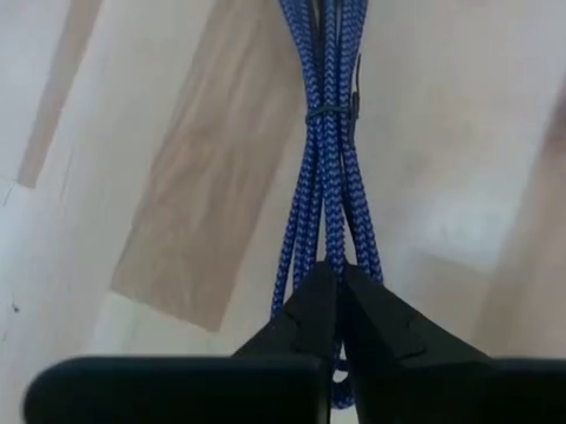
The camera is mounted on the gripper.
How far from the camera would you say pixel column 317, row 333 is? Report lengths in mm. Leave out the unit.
65
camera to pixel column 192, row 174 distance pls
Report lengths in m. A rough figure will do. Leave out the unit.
0.15
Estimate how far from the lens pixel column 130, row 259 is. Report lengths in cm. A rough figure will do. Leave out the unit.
15
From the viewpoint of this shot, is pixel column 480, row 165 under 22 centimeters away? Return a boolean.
true
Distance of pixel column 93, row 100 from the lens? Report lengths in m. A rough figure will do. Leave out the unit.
0.15
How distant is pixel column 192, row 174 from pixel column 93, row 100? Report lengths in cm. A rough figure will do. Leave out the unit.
5
